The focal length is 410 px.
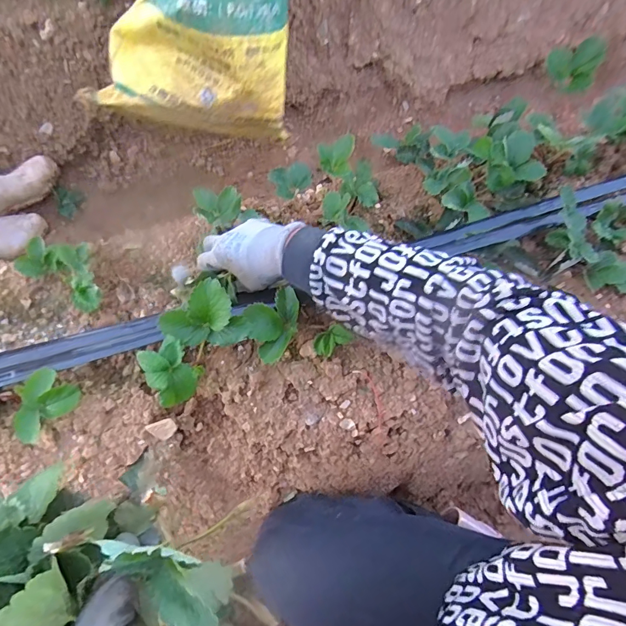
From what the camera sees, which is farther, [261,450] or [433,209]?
[433,209]

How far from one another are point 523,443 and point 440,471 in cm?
40.7

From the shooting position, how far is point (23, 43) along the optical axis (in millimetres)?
812

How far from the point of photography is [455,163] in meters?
0.585

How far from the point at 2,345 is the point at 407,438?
539 millimetres

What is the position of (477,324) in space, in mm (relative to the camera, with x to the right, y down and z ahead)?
(128, 9, 321)

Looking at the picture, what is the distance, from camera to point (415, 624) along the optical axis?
1.442ft

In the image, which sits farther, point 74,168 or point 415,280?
point 74,168

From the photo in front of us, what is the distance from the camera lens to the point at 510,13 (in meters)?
0.995

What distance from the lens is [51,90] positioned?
2.801 ft

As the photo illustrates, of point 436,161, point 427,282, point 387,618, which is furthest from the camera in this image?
point 436,161

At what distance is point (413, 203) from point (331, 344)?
0.882 feet

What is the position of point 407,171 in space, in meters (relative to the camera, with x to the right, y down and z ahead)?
(0.151, -0.226, 0.663)

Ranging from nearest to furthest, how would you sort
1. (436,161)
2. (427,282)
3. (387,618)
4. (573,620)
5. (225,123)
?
(573,620) → (427,282) → (387,618) → (436,161) → (225,123)

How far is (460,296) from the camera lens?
13.46 inches

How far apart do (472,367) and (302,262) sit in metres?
0.202

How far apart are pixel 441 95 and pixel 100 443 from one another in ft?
3.521

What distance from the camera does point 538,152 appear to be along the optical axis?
0.670 metres

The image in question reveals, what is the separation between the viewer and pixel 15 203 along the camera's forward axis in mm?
874

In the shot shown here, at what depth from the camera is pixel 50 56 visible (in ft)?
2.713

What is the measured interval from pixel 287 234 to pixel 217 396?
0.704ft

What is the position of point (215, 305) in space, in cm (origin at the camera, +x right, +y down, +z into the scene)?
(-10.6, -0.9, 45.0)

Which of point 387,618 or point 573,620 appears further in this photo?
point 387,618
